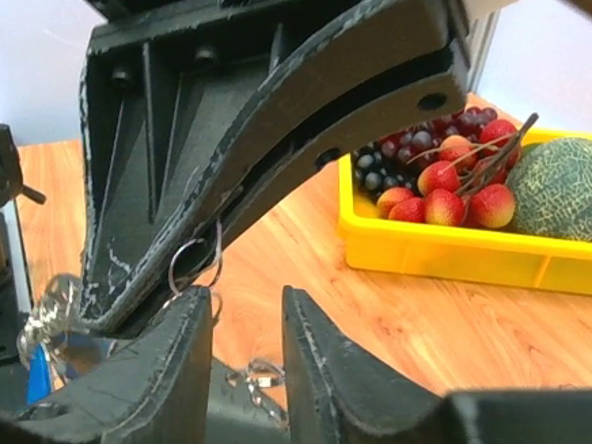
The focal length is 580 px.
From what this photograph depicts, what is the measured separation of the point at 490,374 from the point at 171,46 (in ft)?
1.315

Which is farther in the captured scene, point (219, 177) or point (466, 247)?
point (466, 247)

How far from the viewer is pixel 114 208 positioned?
163 millimetres

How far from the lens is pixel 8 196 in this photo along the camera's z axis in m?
0.419

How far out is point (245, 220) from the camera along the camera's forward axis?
0.164 meters

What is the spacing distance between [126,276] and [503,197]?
0.459 metres

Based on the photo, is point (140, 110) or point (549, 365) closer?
point (140, 110)

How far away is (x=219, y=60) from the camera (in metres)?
0.158

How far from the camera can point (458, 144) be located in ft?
1.963

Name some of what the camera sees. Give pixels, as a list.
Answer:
- small ring (194,264)

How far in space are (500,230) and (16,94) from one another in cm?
57.8

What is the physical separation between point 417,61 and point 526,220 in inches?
17.23

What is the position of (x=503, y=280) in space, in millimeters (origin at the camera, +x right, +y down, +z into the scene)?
(190, 54, 553)

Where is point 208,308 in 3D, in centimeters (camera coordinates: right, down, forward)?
(-2.1, 2.1, 13.7)

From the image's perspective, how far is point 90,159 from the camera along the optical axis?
16.3 cm

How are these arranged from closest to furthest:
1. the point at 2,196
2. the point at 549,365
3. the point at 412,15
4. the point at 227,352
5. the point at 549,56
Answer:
1. the point at 412,15
2. the point at 2,196
3. the point at 227,352
4. the point at 549,365
5. the point at 549,56

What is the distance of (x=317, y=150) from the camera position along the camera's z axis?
0.529ft

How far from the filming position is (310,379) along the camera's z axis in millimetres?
95
